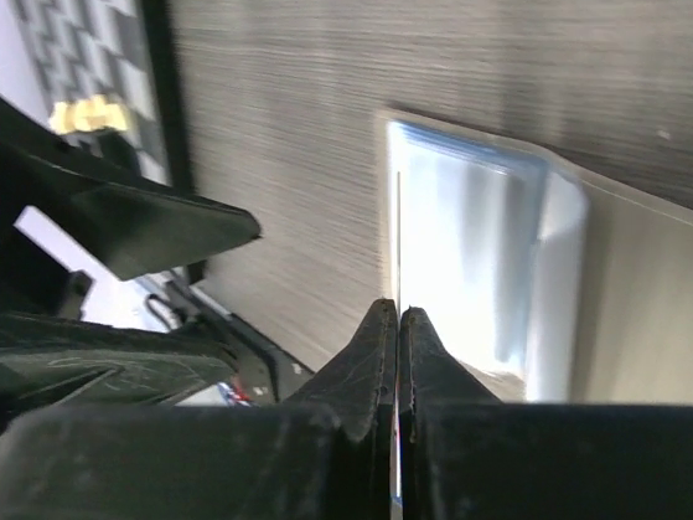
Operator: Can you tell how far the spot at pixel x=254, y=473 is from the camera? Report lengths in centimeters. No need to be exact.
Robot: 3
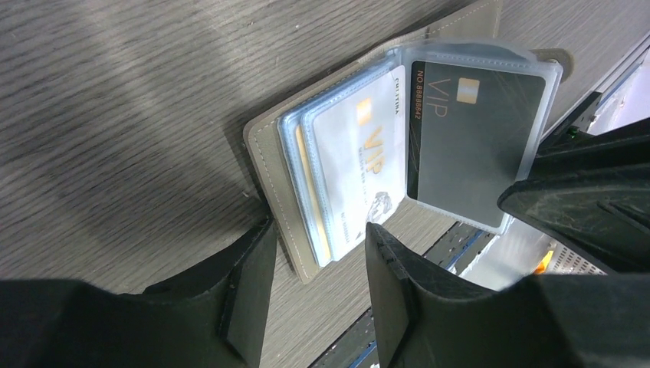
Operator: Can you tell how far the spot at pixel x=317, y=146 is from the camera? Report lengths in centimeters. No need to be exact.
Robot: 13
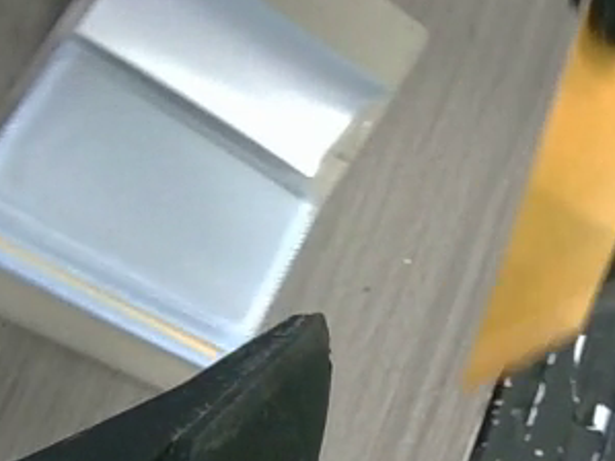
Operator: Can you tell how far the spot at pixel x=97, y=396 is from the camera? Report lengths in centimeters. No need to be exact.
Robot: 31
